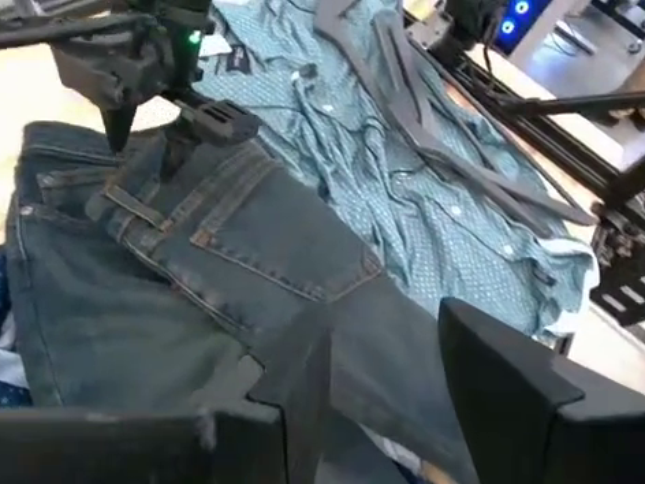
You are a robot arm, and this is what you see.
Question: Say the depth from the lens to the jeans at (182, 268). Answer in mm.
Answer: Somewhere near 400 millimeters.

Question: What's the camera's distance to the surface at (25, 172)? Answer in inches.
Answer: Depth: 16.3 inches.

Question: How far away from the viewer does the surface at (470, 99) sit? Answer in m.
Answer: It's about 0.730 meters away.

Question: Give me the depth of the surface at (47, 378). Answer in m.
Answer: Maybe 0.345 meters.

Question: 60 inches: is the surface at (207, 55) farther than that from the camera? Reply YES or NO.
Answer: NO.

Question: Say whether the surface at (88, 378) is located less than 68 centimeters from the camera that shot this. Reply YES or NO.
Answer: YES.

